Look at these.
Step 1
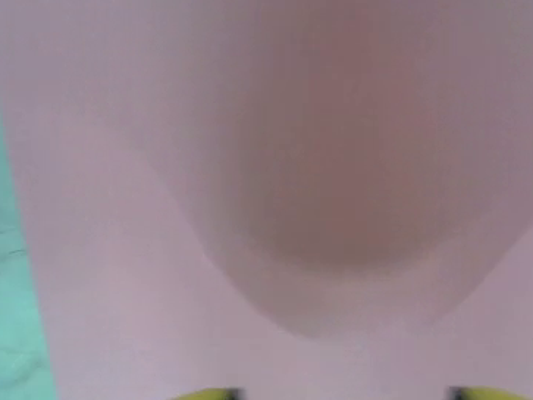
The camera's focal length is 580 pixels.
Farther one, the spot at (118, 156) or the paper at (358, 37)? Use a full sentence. Of the spot at (118, 156) and the paper at (358, 37), the more distant from the viewpoint is the spot at (118, 156).
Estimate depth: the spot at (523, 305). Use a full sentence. Relative to the camera, the spot at (523, 305) sits at a depth of 13.3 centimetres.
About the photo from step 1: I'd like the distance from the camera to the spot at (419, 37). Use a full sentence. The distance between the lens and the spot at (419, 37) is 11.7 centimetres.
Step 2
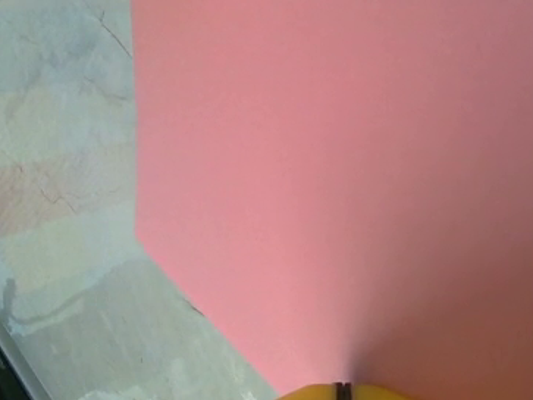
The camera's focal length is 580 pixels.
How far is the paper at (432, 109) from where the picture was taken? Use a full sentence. Looking through the camera, the paper at (432, 109) is about 6.4 centimetres away.
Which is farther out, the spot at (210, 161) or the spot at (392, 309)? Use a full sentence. Looking at the spot at (210, 161) and the spot at (392, 309), the one further back is the spot at (210, 161).
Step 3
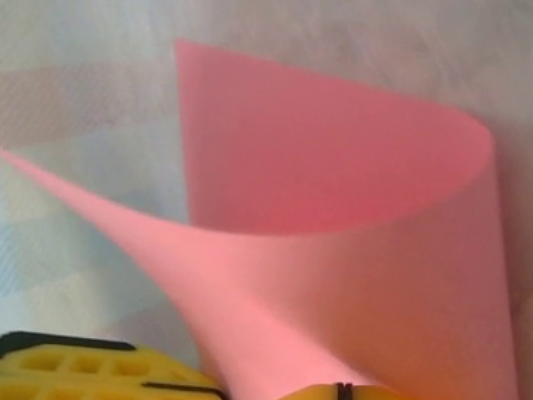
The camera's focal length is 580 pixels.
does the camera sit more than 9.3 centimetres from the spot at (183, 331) Yes.
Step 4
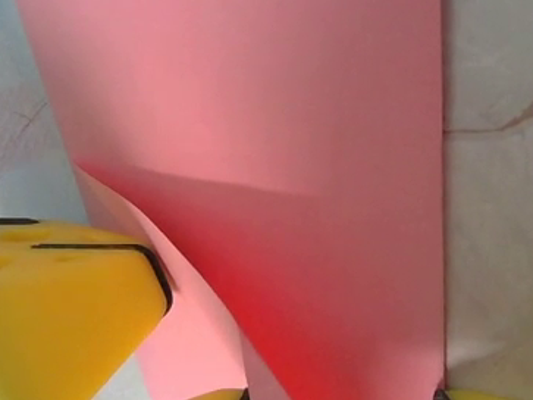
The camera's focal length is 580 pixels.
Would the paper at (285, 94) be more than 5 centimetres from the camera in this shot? Yes.
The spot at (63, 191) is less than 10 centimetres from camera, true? No.
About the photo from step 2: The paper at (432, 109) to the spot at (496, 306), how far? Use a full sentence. The distance from the paper at (432, 109) to the spot at (496, 306) is 2.4 centimetres.
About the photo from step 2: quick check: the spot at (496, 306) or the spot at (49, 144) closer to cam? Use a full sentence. Between the spot at (496, 306) and the spot at (49, 144), the one closer to the camera is the spot at (496, 306).
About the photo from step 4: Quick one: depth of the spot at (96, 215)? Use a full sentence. Relative to the camera, the spot at (96, 215) sits at a depth of 14.6 centimetres.
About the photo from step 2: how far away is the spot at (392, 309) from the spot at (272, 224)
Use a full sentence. Measured in 3D, the distance from the spot at (272, 224) to the spot at (392, 309) is 2.7 centimetres.
